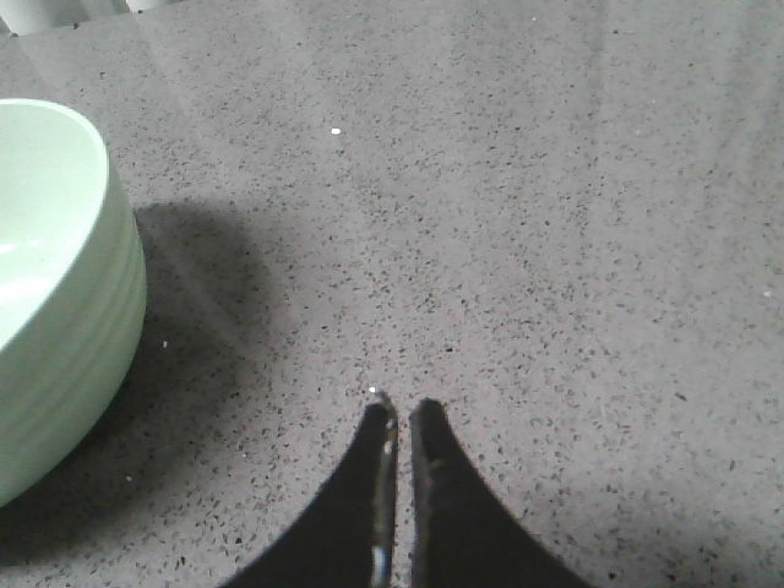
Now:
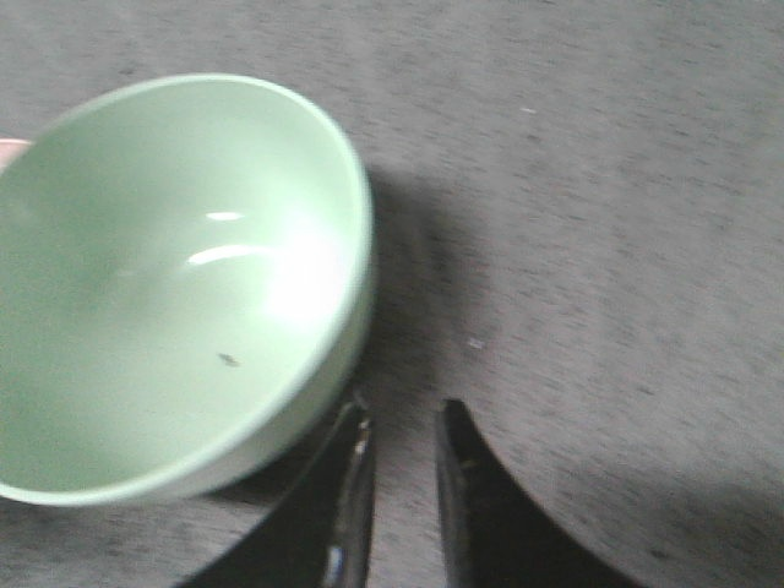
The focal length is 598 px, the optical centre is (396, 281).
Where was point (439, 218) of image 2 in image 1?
[246, 234]
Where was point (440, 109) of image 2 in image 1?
[252, 141]
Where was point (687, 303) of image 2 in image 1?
[491, 270]
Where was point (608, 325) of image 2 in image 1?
[416, 303]
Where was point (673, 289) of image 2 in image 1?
[477, 260]
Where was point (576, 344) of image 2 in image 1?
[384, 327]
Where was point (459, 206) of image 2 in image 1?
[268, 220]
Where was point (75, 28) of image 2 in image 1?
out of view
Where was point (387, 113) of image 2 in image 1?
[198, 151]
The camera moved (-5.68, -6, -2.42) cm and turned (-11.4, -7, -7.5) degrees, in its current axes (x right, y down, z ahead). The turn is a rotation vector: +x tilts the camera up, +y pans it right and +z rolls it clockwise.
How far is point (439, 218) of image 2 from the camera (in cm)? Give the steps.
In image 1: (246, 234)
Lens distortion: small
Corrected for the turn = (246, 234) rotated by (11.4, 7, 7.5) degrees = (333, 98)
Parallax in y = 98 - 218 = -120 px
Pixels from centre = 98 - 281 = -183 px
Depth = (focal length · move down - pixels from centre · move ahead) / parallax = (598 · (-6) - (-183) · (-2.42)) / (-120) = (-3588 - 442.86) / (-120) = -4030.86 / (-120) = 33.6 cm
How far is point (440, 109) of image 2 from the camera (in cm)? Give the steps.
In image 1: (252, 141)
Lens distortion: small
Corrected for the turn = (252, 141) rotated by (11.4, 7, 7.5) degrees = (348, -2)
Parallax in y = -2 - 109 = -111 px
Pixels from centre = -2 - 281 = -283 px
Depth = (focal length · move down - pixels from centre · move ahead) / parallax = (598 · (-6) - (-283) · (-2.42)) / (-111) = (-3588 - 684.86) / (-111) = -4272.86 / (-111) = 38.5 cm
